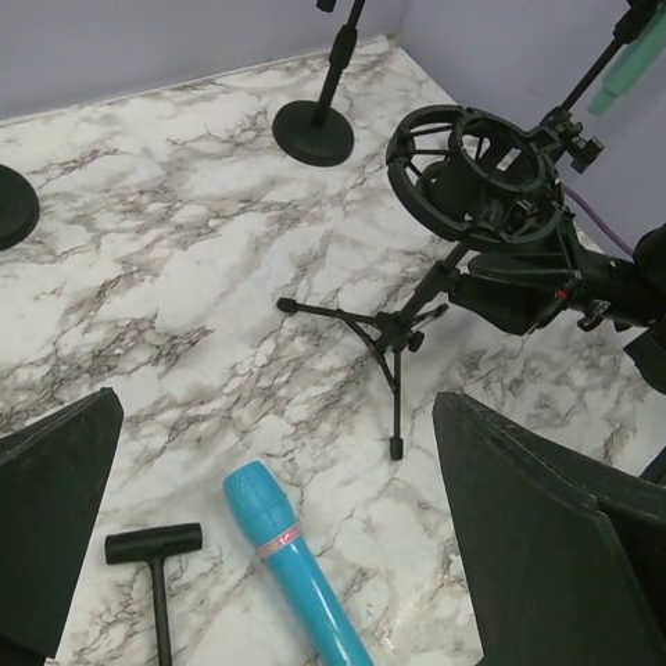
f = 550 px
In what sideways direction, relative to this photo, does the small black tripod stand located at <400, 326> have to be moved to line up with the gripper?
Left

Is the microphone located at <258, 500> positioned on the right or on the left of the small black tripod stand located at <400, 326>, as seen in the image?
Left

Image question: is the small black tripod stand located at <400, 326> up or down from the microphone located at <258, 500>?
Up

